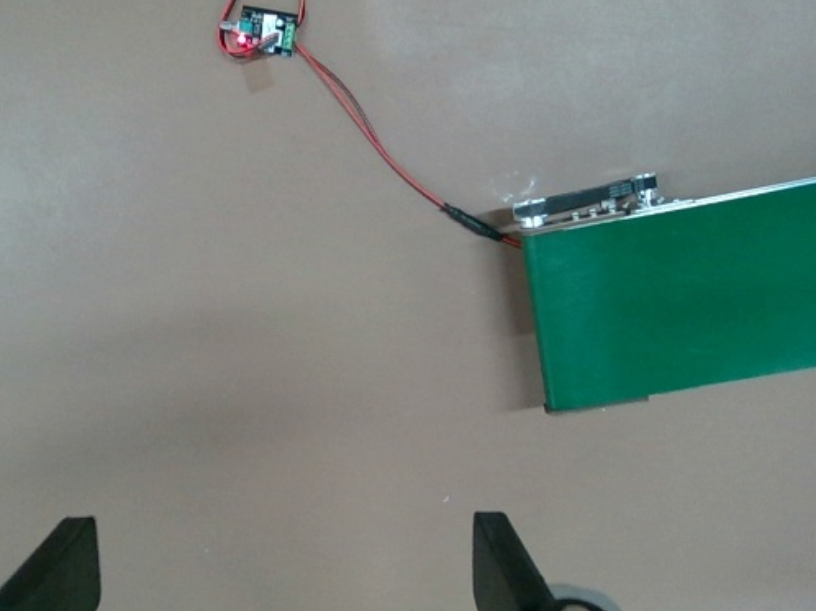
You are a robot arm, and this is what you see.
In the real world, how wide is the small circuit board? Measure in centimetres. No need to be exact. about 3 centimeters
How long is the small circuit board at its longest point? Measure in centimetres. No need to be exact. about 5 centimeters
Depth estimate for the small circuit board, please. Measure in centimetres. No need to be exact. about 54 centimeters
